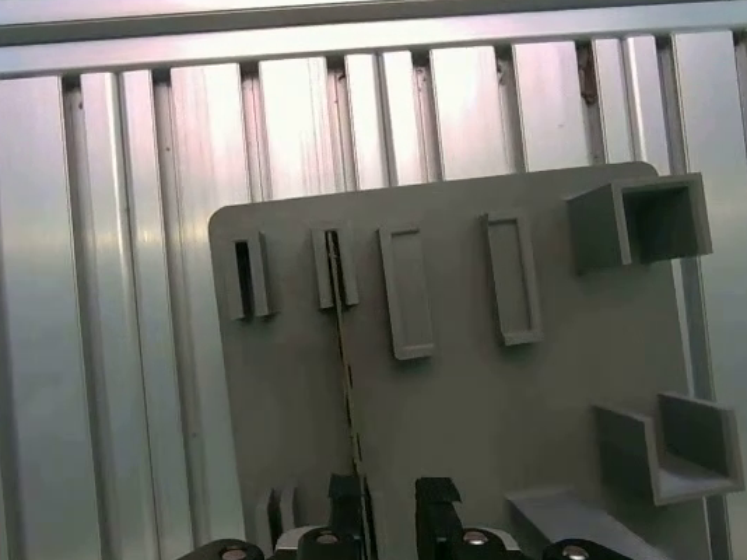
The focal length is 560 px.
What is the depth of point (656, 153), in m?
0.262
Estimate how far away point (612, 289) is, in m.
0.252
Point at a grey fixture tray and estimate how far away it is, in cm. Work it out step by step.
Position in the image: (491, 331)
Endpoints: (233, 416), (683, 366)
Apparent size = sqrt((683 - 233)**2 + (416 - 366)**2) = 453 px
Actual size ~ 20.5 cm
Distance = focal length * actual size / apparent size = 560 * 20.5 / 453 = 25.3 cm
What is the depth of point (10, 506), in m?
0.239
